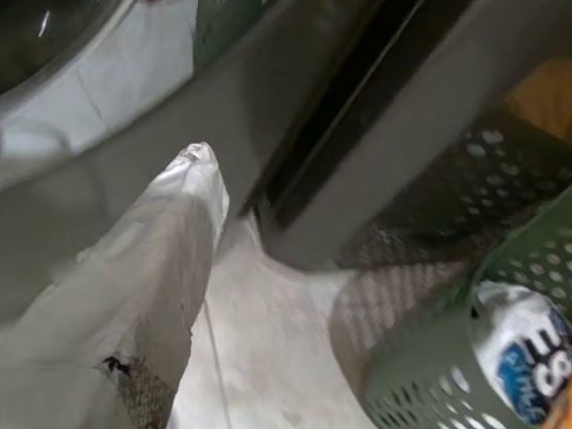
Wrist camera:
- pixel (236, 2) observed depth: 264 millimeters.
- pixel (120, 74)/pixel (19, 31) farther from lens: Pixel (120, 74).
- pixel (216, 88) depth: 325 millimeters.
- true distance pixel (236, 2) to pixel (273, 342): 500 millimeters.
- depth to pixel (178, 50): 283 millimeters.
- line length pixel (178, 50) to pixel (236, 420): 475 millimeters.
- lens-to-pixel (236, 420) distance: 672 millimeters.
